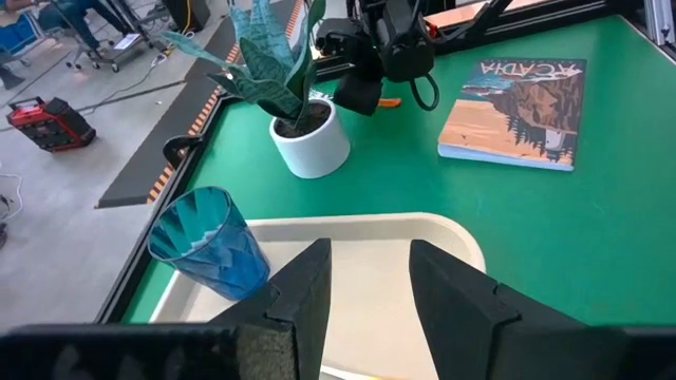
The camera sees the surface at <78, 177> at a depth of 3.25 meters.
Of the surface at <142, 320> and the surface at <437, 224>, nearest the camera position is the surface at <437, 224>.
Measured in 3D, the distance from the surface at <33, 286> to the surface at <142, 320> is 2.76 meters.
